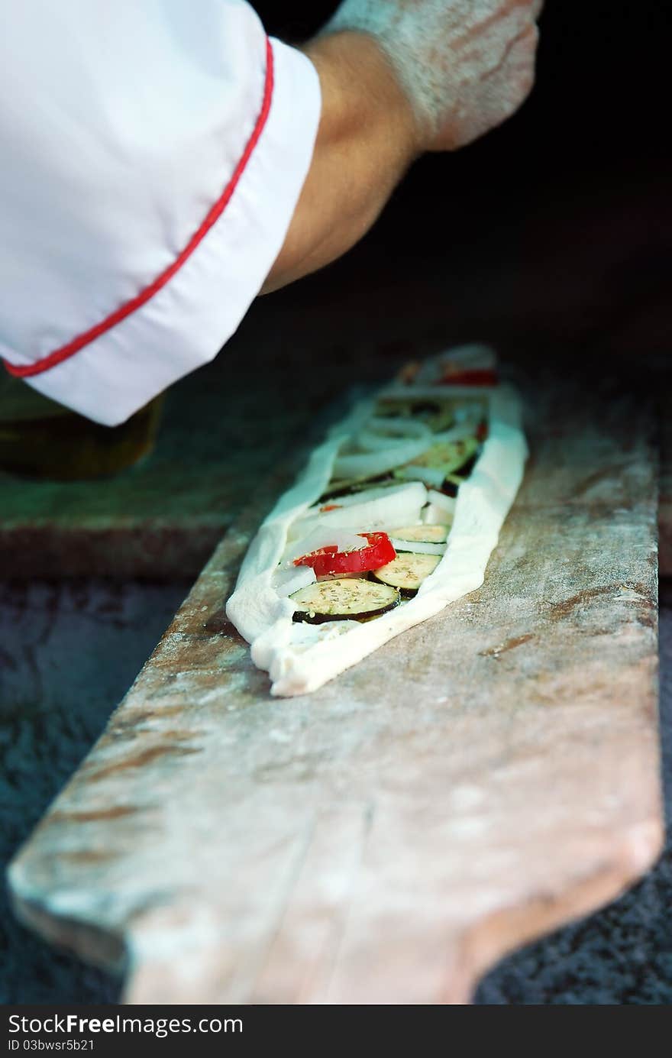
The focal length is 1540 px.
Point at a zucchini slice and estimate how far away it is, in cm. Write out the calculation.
Pixel: (344, 600)
Edges: (294, 604), (399, 596)
Apparent size = √((399 - 294)² + (604 - 596)²) = 105 px
True size ≈ 4.9 cm
Distance from the camera = focal length × true size / apparent size = 1540 × 4.9 / 105 = 71.9 cm
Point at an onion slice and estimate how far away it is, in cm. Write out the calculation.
Pixel: (381, 459)
Edges: (334, 473), (433, 442)
Apparent size = √((433 - 334)² + (473 - 442)²) = 104 px
True size ≈ 5.9 cm
Distance from the camera = focal length × true size / apparent size = 1540 × 5.9 / 104 = 87.4 cm
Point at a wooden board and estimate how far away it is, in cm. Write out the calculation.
Pixel: (386, 768)
Edges: (95, 959), (655, 588)
Apparent size = √((655 - 95)² + (959 - 588)²) = 672 px
True size ≈ 25.5 cm
Distance from the camera = focal length × true size / apparent size = 1540 × 25.5 / 672 = 58.4 cm
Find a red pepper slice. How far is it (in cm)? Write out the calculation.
Pixel: (350, 558)
Edges: (295, 565), (394, 549)
Apparent size = √((394 - 295)² + (565 - 549)²) = 100 px
True size ≈ 4.7 cm
Distance from the camera = focal length × true size / apparent size = 1540 × 4.7 / 100 = 72.4 cm
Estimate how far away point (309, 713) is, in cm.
63.3
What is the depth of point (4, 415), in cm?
96.8
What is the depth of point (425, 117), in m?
0.781
